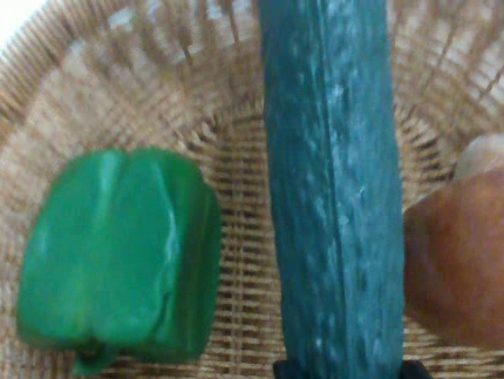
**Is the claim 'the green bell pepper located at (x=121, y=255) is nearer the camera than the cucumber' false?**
Yes

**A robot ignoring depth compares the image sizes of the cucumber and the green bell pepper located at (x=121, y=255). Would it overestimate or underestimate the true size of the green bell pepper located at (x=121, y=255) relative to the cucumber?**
Underestimate

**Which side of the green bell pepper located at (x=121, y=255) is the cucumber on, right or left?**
Right

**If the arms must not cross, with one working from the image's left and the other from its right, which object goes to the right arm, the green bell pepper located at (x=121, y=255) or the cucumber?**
The cucumber

